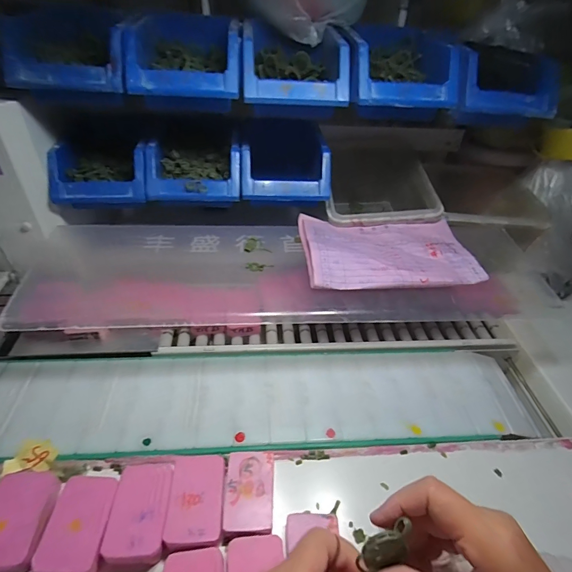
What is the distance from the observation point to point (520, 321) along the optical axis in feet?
1.727

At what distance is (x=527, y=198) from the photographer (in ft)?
1.996

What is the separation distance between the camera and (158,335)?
484 mm

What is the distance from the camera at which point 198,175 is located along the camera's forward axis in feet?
1.619

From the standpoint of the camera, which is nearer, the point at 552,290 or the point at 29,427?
the point at 29,427

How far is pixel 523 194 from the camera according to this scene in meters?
0.615

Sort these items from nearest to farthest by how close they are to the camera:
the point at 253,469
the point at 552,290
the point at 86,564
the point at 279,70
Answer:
the point at 86,564
the point at 253,469
the point at 279,70
the point at 552,290

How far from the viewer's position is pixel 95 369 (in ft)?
1.417

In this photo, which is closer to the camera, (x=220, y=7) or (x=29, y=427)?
(x=29, y=427)

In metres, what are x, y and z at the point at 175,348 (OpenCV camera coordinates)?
(-0.143, 0.080, 0.471)

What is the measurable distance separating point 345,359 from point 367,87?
32.9 centimetres

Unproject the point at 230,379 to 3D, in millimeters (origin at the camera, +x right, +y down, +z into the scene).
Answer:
(-66, 110, 433)

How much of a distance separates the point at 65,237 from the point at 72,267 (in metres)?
0.046

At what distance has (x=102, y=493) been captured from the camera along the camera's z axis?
1.058ft

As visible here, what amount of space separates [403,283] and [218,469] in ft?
0.904

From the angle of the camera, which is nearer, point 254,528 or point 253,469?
point 254,528

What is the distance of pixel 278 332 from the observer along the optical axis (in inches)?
19.79

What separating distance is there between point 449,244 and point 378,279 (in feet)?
0.435

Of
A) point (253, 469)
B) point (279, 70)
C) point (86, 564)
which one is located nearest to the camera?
point (86, 564)

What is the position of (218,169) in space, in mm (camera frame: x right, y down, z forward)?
(-98, -170, 535)

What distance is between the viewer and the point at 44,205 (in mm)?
486

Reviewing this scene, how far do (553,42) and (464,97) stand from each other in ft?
0.712
